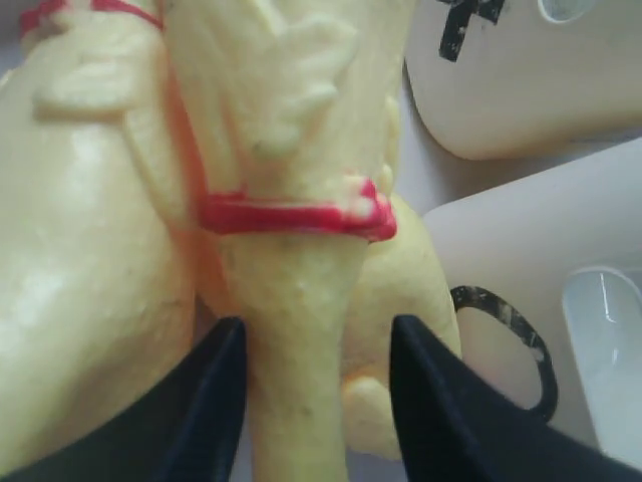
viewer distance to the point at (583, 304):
19.1 centimetres
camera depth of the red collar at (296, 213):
10.4 centimetres
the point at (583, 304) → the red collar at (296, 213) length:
14.2 centimetres
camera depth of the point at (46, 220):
10.8 centimetres
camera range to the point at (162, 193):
12.6 centimetres
